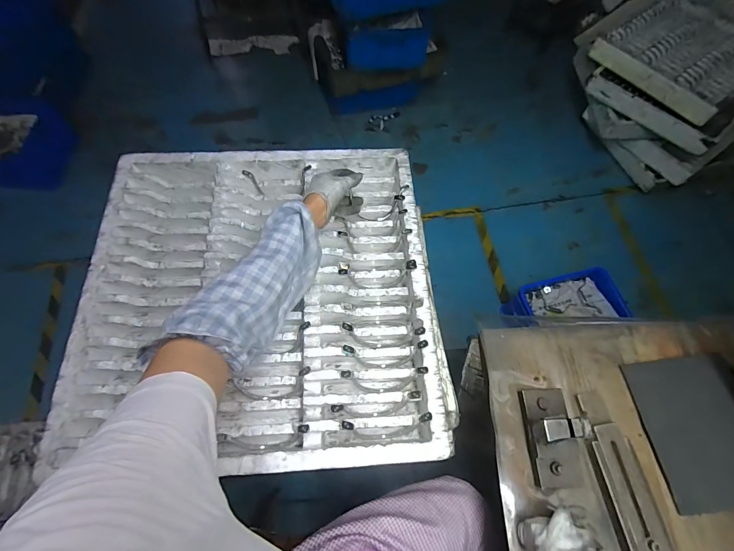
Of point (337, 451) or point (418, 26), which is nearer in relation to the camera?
point (337, 451)

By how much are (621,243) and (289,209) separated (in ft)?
5.548

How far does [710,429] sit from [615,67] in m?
1.592

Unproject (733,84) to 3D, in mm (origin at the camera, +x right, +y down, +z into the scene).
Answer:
(1475, -769, 1391)

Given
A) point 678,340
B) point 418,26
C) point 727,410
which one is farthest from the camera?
point 418,26

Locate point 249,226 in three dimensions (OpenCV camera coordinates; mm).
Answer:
(-217, -89, 636)

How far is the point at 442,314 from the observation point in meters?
1.322

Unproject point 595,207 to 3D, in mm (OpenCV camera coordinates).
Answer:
(1131, -337, 1707)

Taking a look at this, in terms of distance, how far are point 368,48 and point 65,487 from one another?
1.773 m

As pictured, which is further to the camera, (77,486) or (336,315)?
(336,315)

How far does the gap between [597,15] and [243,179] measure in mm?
2546

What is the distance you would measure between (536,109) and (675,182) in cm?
80.1

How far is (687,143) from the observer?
1.423m

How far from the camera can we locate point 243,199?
0.655 metres

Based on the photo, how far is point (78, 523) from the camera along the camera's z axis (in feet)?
0.549

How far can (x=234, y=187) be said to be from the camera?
65.3 cm

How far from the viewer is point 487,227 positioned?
1637mm

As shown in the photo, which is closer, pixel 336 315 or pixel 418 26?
pixel 336 315

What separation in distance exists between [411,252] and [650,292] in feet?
4.474

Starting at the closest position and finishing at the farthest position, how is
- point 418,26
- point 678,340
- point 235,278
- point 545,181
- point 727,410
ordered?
point 235,278 < point 727,410 < point 678,340 < point 418,26 < point 545,181

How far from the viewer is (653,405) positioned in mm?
542

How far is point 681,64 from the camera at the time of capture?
4.728 ft

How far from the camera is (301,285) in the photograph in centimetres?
49.5
